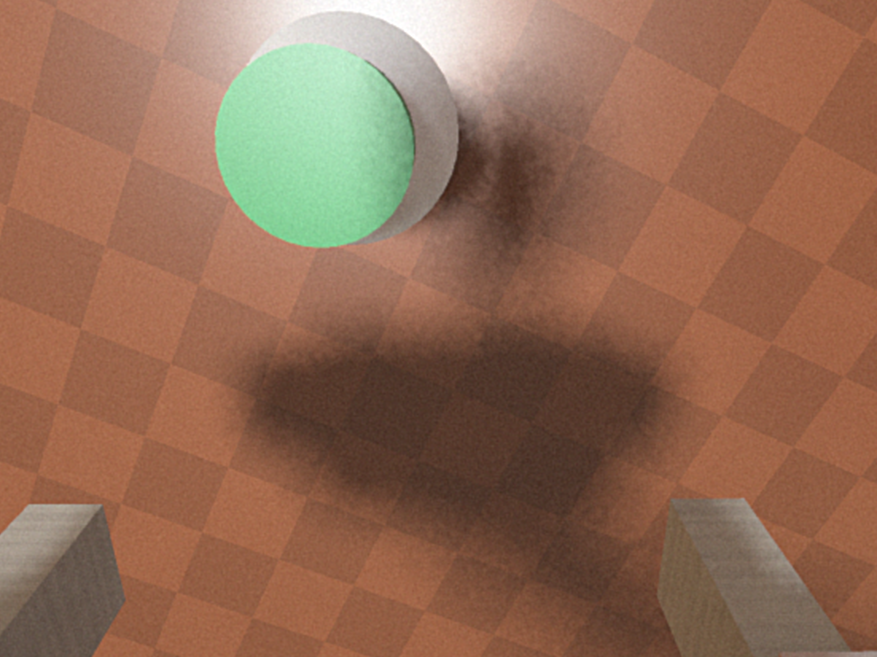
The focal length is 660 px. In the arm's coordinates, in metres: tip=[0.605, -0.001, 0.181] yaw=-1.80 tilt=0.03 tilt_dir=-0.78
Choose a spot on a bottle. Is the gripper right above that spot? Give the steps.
Bottle: pixel (338, 131)
Spot straight below the gripper: (410, 307)
Gap right in the image ≈ -0.005 m
Gap up in the image ≈ 0.070 m
Image right, in the arm's axes = (cos(yaw), sin(yaw)) = (cos(-1.80), sin(-1.80)) = (-0.227, -0.974)
Image up, in the arm's axes = (-sin(yaw), cos(yaw)) = (0.974, -0.227)
Move = gap right × image right + gap up × image up = -0.005 × (-0.227, -0.974) + 0.070 × (0.974, -0.227) = (0.069, -0.011) m
Goal = tip + move = (0.605, -0.001) + (0.069, -0.011) = (0.674, -0.012) m
Length of the move = √(0.069² + (-0.011)²) = 0.070 m
Lined up (within 0.02 m)? 0.070 ≥ 0.02, so no
